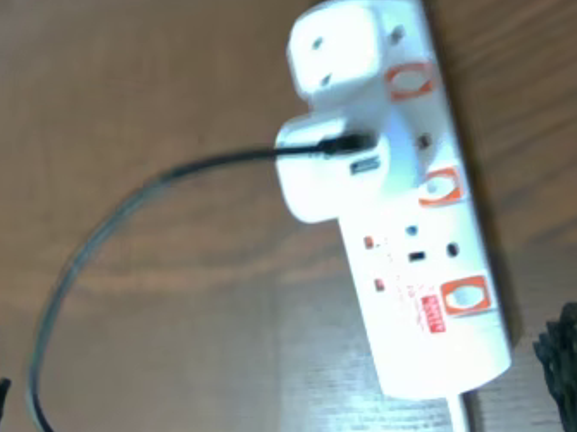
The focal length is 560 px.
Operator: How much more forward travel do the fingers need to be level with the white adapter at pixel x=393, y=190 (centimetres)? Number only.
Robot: 15.7
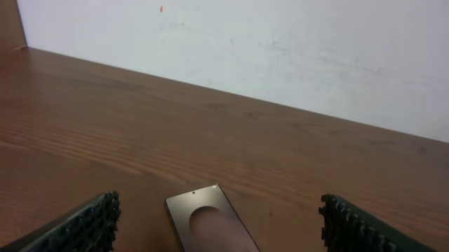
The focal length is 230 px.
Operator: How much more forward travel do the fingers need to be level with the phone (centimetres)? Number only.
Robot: 10.9
